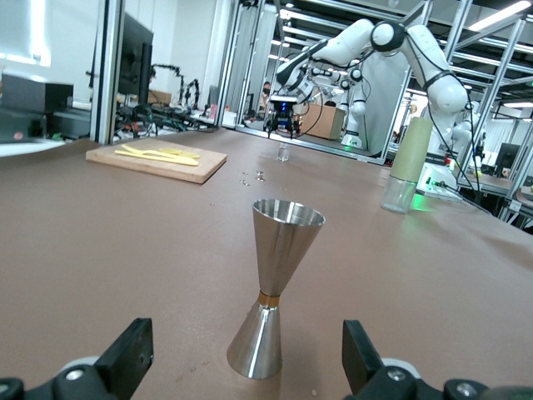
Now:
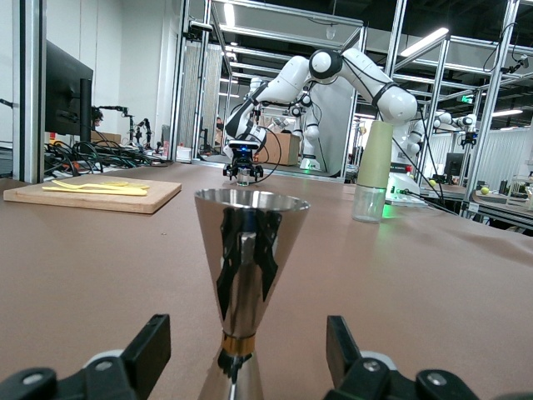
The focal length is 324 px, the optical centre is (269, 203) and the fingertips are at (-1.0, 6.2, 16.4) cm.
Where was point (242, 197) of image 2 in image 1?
[282, 207]
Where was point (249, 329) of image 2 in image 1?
[276, 291]
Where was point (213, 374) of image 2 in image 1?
[251, 315]
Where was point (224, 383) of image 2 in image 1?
[257, 321]
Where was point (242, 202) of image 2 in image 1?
[281, 213]
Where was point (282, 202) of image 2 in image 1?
[307, 216]
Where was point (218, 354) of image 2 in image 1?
[256, 303]
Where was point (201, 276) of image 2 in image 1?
[242, 245]
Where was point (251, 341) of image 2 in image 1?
[277, 299]
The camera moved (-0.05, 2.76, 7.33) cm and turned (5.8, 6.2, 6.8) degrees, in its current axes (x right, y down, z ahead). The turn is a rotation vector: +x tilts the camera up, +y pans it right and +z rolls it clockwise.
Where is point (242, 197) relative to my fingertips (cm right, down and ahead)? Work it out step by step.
Match in image 1: (282, 207)
Lens distortion: small
Corrected for the turn = (282, 207) rotated by (-5.8, -6.2, -6.8) degrees = (249, 240)
Shift in y = 240 - 197 = 43 px
Pixels from centre = 240 - 203 = 37 px
Depth = (focal length · move down - pixels from centre · move ahead) / shift = (324 · 2.76 - 37 · 7.33) / 43 = (894.24 - 271.21) / 43 = 623.03 / 43 = 14.5 cm
Right of the camera = (x - centre x) · depth / focal length = (242 - 269) · 14.5 / 324 = -1.2 cm
Down from the camera = (y - centre y) · depth / focal length = (197 - 203) · 14.5 / 324 = -0.3 cm
From the fingertips = (right, down, depth) - fingertips = (-1.2, -0.3, 14.5) - (-1.0, 6.2, 16.4) = (-0.2, -6.5, -1.9) cm
Between the fingers? no
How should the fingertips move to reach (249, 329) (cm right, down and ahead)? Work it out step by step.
Match in image 1: (276, 291)
Lens distortion: small
Corrected for the turn = (276, 291) rotated by (-5.8, -6.2, -6.8) degrees = (253, 328)
Shift in x = 253 - 249 = 4 px, too small to triangulate
Estimated depth ≈ 13.6 cm
Right of the camera = (x - centre x) · depth / focal length = (249 - 269) · 13.6 / 324 = -0.8 cm
Down from the camera = (y - centre y) · depth / focal length = (329 - 203) · 13.6 / 324 = 5.3 cm
From the fingertips = (right, down, depth) - fingertips = (-0.8, 5.3, 13.6) - (-1.0, 6.2, 16.4) = (0.2, -0.9, -2.8) cm
Between the fingers? maybe
